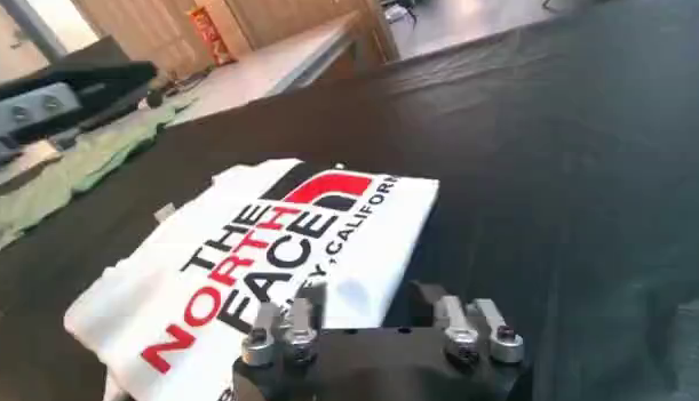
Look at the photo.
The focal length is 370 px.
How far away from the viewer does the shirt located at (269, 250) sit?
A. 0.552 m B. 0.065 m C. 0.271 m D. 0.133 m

C

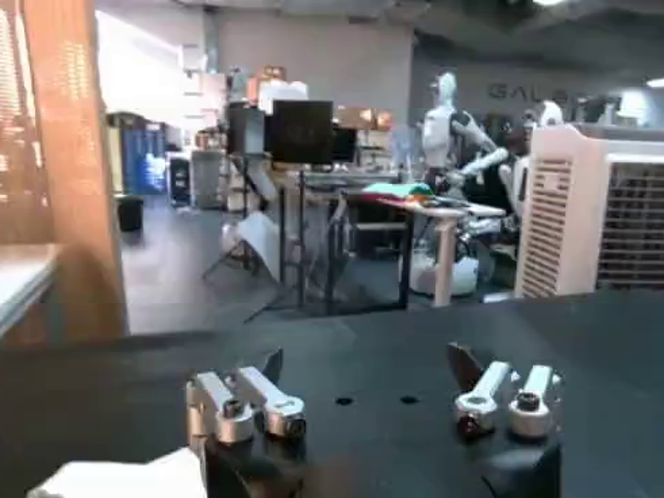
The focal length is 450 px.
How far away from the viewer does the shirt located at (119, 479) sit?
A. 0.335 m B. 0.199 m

A

